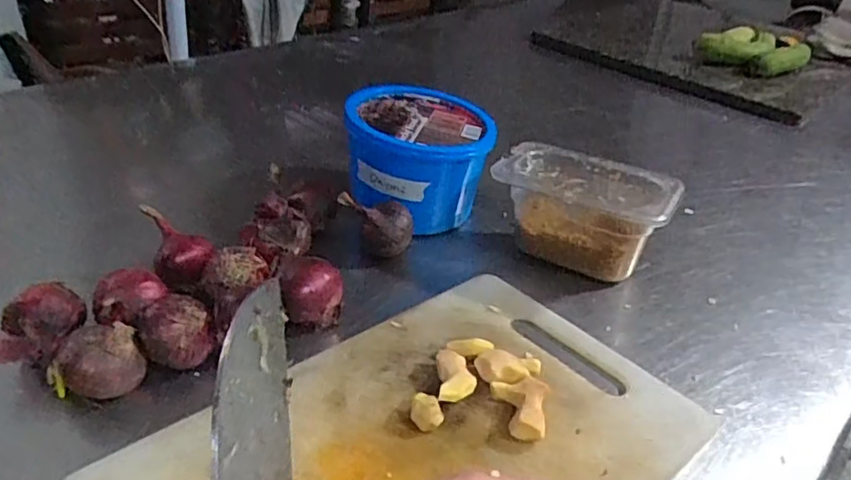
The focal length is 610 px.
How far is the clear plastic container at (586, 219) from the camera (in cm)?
63.7
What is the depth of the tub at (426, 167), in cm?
70.5
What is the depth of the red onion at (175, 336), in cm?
47.4
